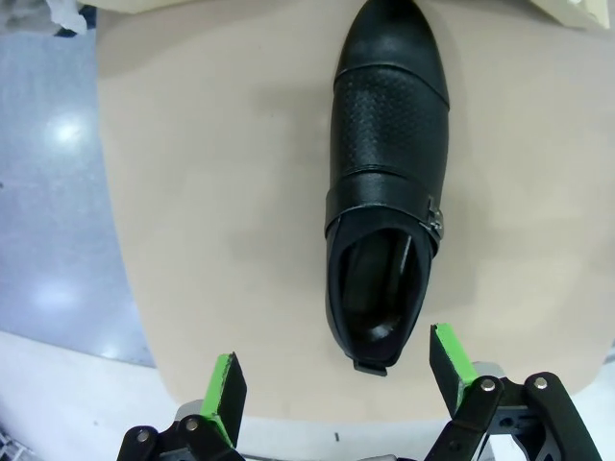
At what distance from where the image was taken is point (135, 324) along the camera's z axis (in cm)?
144.4

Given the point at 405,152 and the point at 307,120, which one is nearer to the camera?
the point at 405,152

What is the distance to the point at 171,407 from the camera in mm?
1471

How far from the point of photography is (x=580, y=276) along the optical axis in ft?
0.959

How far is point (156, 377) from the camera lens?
1.521 metres

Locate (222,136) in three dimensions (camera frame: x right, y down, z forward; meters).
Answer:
(-0.076, -0.094, 0.270)

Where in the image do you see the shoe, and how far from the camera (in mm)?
(384, 173), 201 mm

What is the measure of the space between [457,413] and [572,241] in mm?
300

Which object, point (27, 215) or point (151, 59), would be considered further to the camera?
point (27, 215)

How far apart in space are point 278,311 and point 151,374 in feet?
5.032

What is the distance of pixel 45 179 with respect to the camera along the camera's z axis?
1194mm

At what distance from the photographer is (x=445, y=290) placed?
0.312m

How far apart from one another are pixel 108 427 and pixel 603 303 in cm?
212.4

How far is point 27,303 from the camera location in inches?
59.04

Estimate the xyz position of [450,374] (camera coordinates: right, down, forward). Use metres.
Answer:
(0.044, 0.041, 0.103)

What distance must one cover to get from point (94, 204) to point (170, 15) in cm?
126.7

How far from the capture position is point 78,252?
4.348 feet

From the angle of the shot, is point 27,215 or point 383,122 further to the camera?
point 27,215
